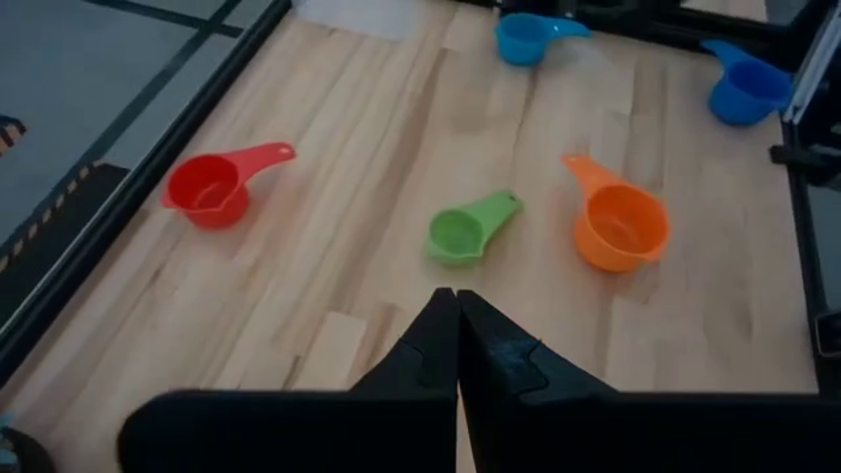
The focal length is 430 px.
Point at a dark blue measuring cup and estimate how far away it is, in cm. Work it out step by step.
Pixel: (752, 91)
Edge pixels: (720, 120), (753, 56)
Size in pixels = √((753 - 720)² + (120 - 56)²) = 72 px
Real size ≈ 9.1 cm
Distance from the camera = focal length · real size / size in pixels = 430 · 9.1 / 72 = 54.3 cm
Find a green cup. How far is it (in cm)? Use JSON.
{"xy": [465, 225], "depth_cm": 45.2}
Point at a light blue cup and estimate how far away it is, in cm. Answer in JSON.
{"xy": [527, 32], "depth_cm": 59.7}
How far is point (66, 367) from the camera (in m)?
0.391
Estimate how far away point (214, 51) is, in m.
1.840
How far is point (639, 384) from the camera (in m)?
0.399
